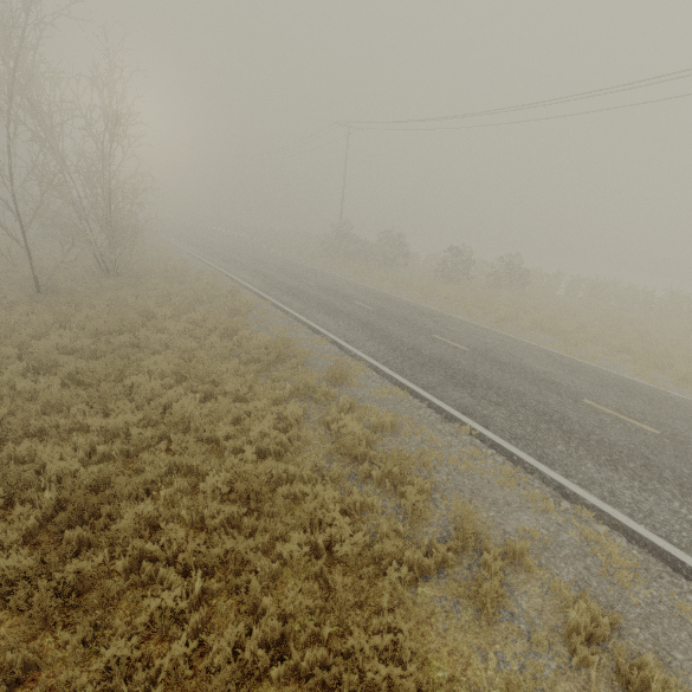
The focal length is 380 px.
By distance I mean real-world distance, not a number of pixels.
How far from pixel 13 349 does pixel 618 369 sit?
1882 centimetres

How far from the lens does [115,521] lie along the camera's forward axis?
5721 mm

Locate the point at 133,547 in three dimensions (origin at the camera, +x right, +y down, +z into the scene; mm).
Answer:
(-2871, 2723, 5221)

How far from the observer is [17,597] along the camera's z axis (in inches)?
171

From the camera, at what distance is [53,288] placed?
17.3 meters

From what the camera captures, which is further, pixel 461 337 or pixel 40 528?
pixel 461 337

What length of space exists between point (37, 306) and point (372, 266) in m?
22.9

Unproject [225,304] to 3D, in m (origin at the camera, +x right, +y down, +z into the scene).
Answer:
(-5.03, -1.75, 16.12)

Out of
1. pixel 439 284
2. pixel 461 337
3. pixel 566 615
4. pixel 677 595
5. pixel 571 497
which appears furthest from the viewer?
pixel 439 284

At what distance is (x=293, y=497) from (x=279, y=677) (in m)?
2.66

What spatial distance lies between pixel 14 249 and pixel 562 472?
113 feet

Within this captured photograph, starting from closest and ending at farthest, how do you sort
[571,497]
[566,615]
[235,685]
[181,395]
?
[235,685] → [566,615] → [571,497] → [181,395]

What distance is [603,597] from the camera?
491cm

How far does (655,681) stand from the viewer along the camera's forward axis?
3.69 metres

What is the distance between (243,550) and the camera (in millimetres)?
5027

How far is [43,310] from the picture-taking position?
581 inches

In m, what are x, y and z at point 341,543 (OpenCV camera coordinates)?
(-0.05, 2.81, 5.38)

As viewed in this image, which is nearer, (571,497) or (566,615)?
(566,615)

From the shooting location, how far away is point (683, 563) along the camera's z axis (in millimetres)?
5332

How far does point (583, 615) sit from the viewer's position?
429cm

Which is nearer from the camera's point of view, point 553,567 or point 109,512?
point 553,567

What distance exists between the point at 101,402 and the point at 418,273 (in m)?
25.1

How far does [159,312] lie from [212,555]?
1197 centimetres
